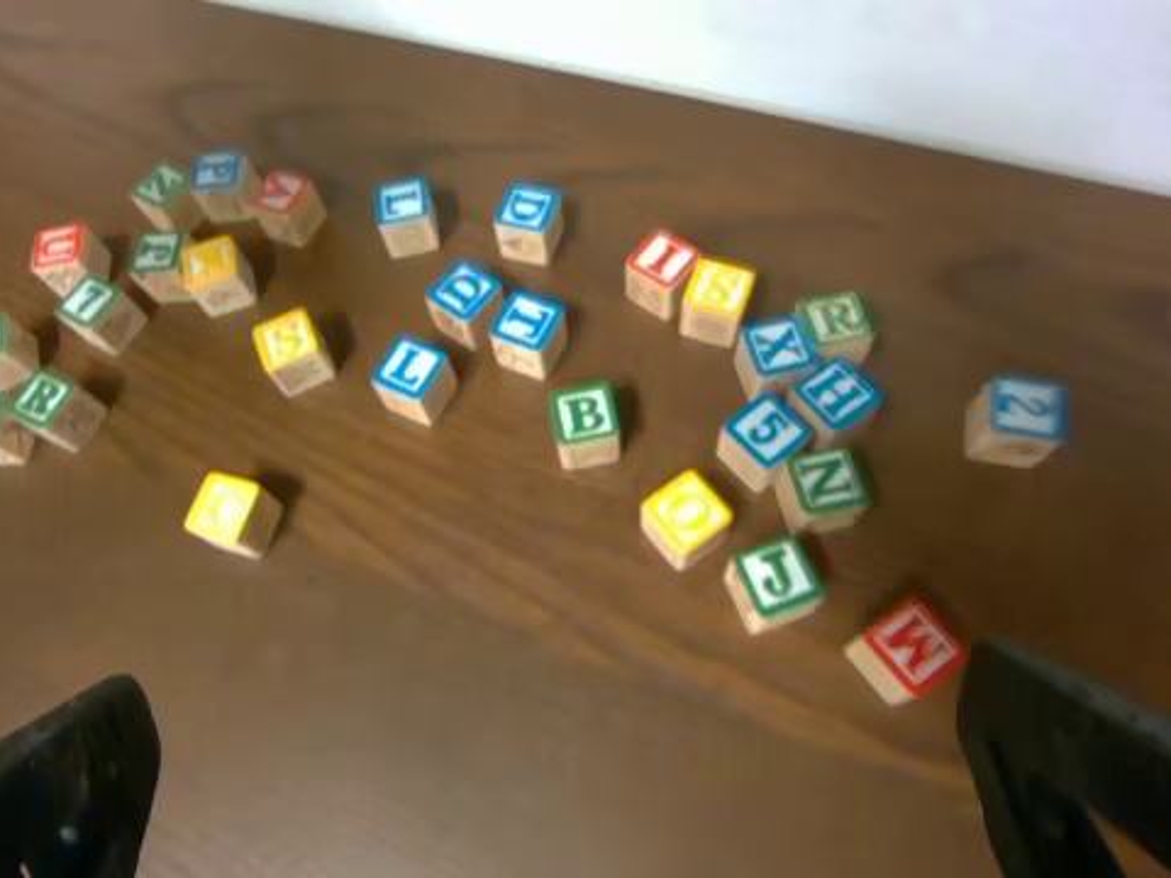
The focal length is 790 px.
* **width of the yellow block @ [684, 508]:** 0.029 m.
* **width of the yellow-faced cube @ [235, 513] in scene:** 0.039 m.
* **Euclidean the yellow-faced cube @ [235, 513]–the pale numbered cube @ [1016, 415]:** 0.366 m.
